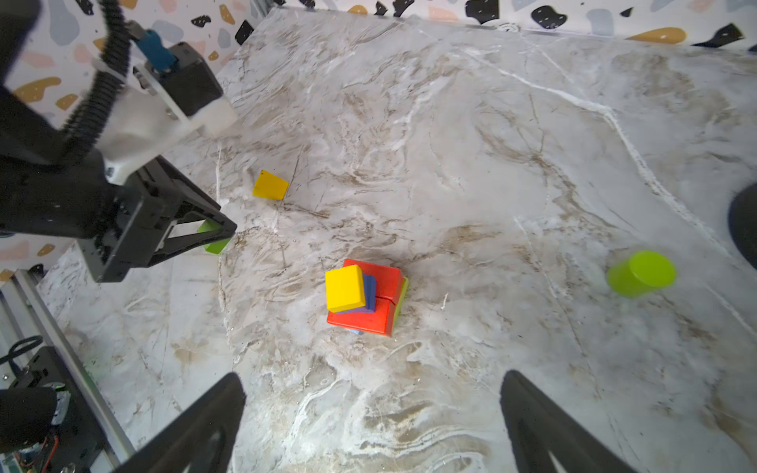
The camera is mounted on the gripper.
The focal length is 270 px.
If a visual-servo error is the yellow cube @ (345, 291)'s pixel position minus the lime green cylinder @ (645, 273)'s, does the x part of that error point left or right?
left
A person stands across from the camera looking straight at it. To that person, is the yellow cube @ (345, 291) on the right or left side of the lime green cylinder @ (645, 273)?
right
